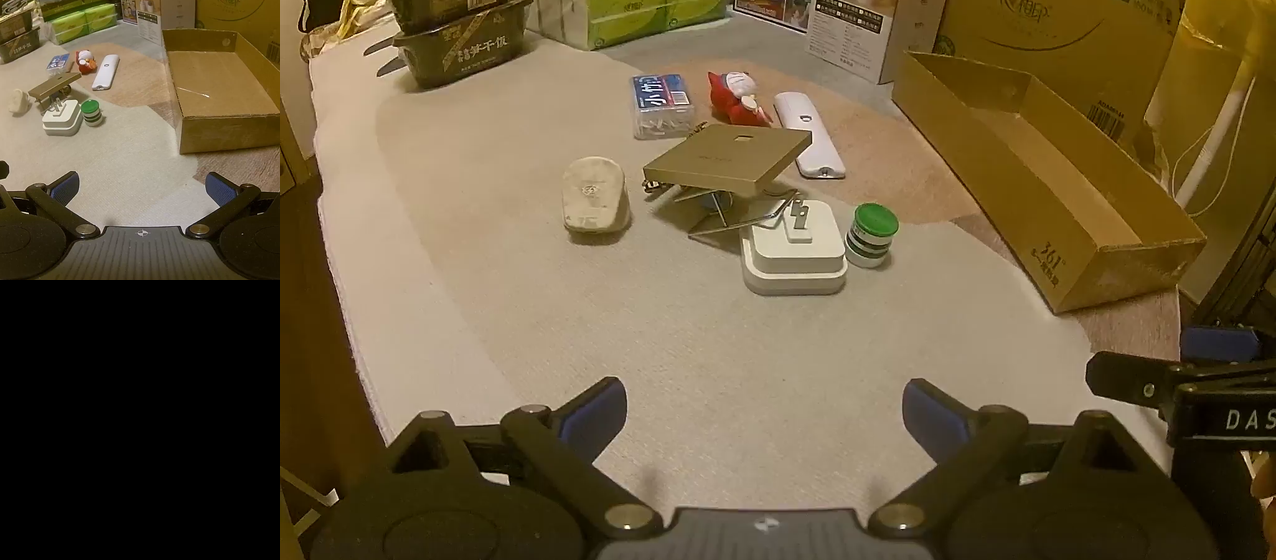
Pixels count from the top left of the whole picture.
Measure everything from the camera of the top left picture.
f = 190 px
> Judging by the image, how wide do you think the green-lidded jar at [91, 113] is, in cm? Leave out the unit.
2.9
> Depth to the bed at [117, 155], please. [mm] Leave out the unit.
266
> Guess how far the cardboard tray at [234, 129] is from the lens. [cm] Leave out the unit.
22.1
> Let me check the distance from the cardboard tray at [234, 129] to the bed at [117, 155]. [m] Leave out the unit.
0.158
